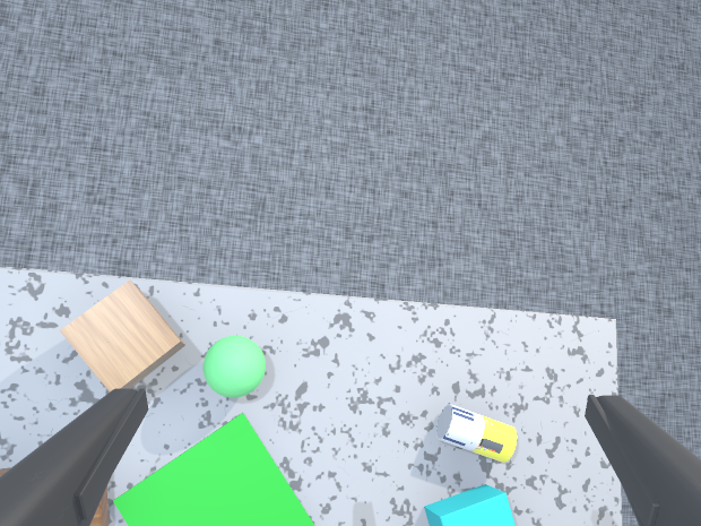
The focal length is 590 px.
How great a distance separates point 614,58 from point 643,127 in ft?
0.63

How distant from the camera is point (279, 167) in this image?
49.73 inches

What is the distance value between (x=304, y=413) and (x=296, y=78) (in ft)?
3.42

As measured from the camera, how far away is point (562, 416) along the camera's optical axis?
17.47 inches

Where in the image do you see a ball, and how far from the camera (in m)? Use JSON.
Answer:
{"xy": [234, 367], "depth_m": 0.363}

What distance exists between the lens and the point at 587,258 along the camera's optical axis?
1.38 meters

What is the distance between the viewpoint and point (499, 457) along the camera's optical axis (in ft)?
1.33

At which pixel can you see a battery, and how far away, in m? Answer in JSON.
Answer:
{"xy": [476, 433], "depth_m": 0.401}

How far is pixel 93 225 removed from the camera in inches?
45.79

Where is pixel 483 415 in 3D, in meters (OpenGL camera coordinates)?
(0.098, -0.112, -0.431)

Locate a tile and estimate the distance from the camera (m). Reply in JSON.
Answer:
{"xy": [217, 492], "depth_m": 0.382}

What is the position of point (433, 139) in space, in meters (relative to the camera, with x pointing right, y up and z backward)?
(0.191, 0.283, -1.351)

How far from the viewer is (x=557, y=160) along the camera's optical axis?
1409 millimetres

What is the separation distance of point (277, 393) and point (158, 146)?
0.94m

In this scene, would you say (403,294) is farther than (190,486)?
Yes

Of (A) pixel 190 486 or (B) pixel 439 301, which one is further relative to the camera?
(B) pixel 439 301

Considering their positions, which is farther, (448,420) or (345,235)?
(345,235)

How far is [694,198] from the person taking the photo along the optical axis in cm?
147.0

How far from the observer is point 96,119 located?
1203 mm

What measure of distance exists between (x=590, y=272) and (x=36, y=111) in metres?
1.25

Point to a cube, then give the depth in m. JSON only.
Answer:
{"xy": [122, 337], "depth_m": 0.346}
